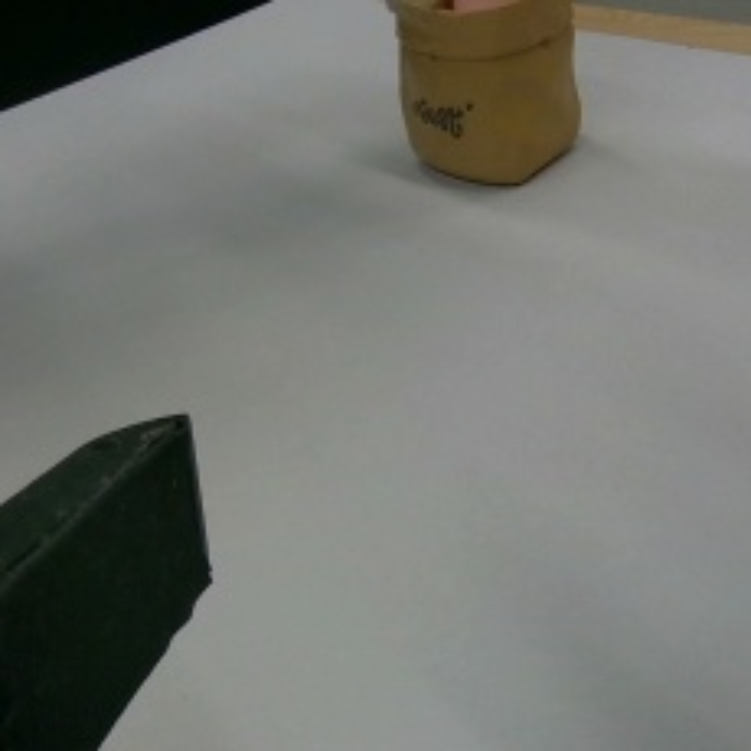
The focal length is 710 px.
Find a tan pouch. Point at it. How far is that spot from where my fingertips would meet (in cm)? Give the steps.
Where the fingertips would meet: pixel (538, 432), depth ≈ 11.2 cm
Tan pouch: pixel (491, 96), depth ≈ 29.6 cm
Forward = object depth - fingertip depth = 29.6 - 11.2 = 18.4 cm
Right of the fingertips ≈ -0.5 cm
Down from the fingertips ≈ -13.0 cm
Distance = √(forward² + right² + down²) = √(18.4² + (-0.5)² + (-13.0)²) = 22.5 cm
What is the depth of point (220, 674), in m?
0.174
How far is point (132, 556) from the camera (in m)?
0.074
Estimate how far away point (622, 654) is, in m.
0.162
